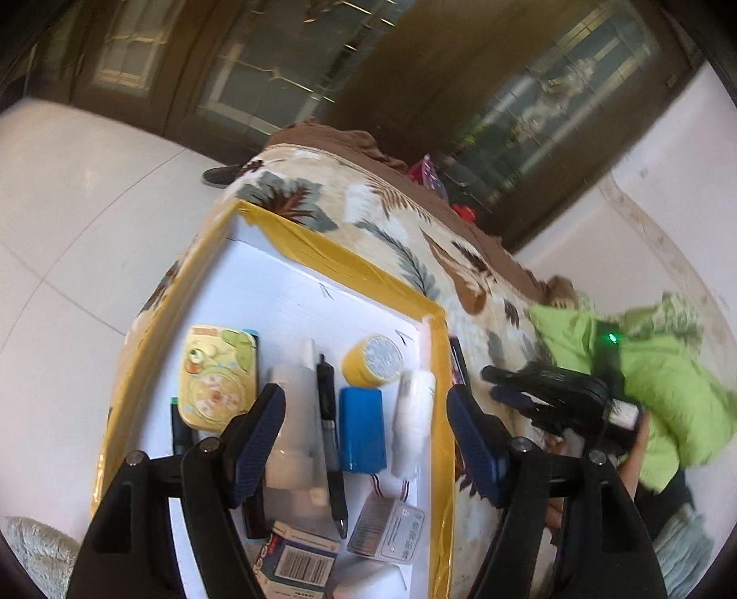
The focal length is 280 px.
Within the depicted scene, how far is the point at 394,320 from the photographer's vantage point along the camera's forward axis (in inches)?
11.59

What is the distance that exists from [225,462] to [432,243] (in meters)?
0.444

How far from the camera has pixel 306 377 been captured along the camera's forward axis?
17.4cm

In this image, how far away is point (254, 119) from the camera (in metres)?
0.812

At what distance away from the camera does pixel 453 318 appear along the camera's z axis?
0.368 meters

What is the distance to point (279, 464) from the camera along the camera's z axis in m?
0.142

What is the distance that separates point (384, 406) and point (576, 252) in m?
1.189

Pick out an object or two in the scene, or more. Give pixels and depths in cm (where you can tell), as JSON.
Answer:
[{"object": "yellow cartoon case", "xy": [216, 376], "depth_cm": 14.3}, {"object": "yellow round tin", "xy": [373, 362], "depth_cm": 20.9}, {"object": "green cloth", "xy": [653, 368]}, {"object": "black pen", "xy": [330, 423], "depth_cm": 18.8}, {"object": "blue cylinder", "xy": [360, 428], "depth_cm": 19.3}]

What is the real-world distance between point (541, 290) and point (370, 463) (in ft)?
2.270

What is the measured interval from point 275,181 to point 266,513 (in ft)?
1.181

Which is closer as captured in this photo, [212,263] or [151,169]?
[212,263]

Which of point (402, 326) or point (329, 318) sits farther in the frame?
point (402, 326)

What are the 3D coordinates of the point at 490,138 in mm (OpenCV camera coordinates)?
(449, -623, 819)

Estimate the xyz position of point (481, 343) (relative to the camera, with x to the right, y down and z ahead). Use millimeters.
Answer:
(165, 47, 381)

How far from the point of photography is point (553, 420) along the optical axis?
0.709 feet

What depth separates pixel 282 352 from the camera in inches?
8.10

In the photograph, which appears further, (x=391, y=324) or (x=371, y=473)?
(x=391, y=324)

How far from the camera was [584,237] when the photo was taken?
0.920 metres
